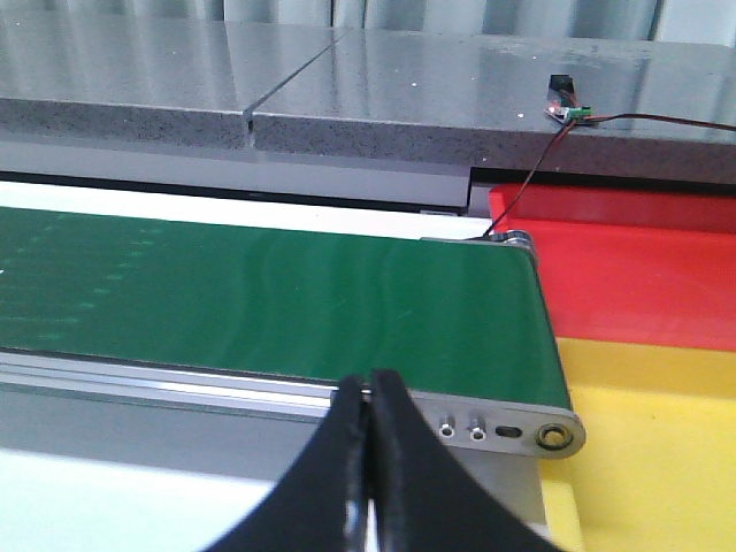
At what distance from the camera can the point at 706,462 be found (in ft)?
1.02

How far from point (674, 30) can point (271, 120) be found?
3.341 ft

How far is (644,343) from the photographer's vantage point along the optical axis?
35.7 cm

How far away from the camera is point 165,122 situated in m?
0.57

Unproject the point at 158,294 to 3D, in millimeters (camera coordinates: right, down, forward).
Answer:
(-118, 18, 324)

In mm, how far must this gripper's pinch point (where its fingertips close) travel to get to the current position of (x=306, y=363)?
163

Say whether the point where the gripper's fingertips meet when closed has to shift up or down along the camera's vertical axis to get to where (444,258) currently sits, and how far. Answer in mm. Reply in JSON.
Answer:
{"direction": "up", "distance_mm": 35}

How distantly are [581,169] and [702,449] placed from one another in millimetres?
289

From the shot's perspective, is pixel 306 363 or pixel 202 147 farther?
pixel 202 147

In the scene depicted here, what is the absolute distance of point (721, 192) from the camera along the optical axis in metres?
0.55

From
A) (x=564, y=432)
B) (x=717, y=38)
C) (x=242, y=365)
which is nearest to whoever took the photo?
(x=564, y=432)

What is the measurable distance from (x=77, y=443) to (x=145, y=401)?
0.07 meters

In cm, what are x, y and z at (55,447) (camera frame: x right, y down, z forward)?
(-17.2, 10.3, 31.8)

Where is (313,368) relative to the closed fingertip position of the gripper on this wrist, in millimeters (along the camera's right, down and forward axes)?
(-27, 19, 157)

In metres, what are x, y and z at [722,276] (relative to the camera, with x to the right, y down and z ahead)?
(0.306, 0.012, 0.488)

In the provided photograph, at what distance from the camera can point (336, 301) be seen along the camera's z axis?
32.3cm

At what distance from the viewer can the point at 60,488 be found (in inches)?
11.61

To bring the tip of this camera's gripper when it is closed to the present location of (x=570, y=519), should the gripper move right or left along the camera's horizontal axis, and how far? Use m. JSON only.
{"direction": "right", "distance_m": 0.091}

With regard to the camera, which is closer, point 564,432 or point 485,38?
point 564,432

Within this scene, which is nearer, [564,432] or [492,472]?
[564,432]

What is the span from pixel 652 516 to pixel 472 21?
117.5cm

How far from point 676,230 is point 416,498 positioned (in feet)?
1.88

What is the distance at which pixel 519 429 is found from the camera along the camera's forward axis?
25.6 cm

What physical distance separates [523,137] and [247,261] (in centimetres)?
30.3

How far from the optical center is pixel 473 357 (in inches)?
11.13

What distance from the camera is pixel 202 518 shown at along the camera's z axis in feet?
0.93

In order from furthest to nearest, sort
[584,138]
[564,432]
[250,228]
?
[584,138], [250,228], [564,432]
